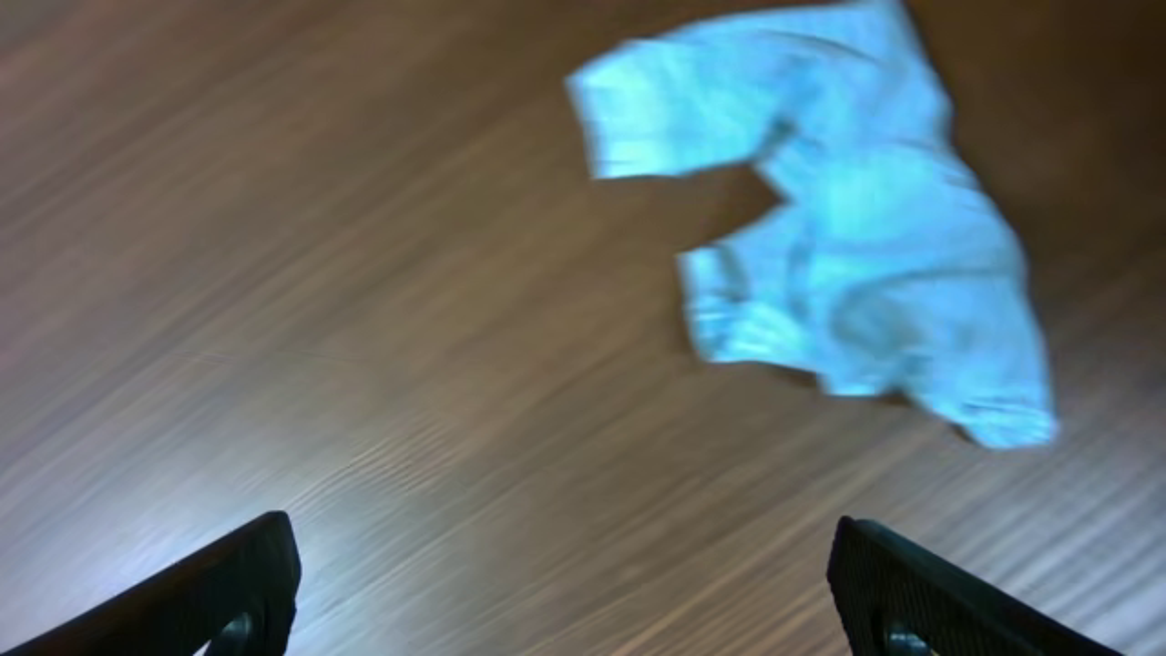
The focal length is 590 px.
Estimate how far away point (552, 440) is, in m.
0.298
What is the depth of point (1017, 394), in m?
0.250
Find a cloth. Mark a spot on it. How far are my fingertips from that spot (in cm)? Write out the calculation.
Where the fingertips would meet: pixel (576, 543), depth ≈ 9.5 cm
Cloth: pixel (860, 290), depth ≈ 26.7 cm
Forward = object depth - fingertip depth = 26.7 - 9.5 = 17.2 cm
Right of the fingertips ≈ 12.9 cm
Down from the fingertips ≈ -5.1 cm
Distance = √(forward² + right² + down²) = √(17.2² + 12.9² + (-5.1)²) = 22.1 cm
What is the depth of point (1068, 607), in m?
0.261
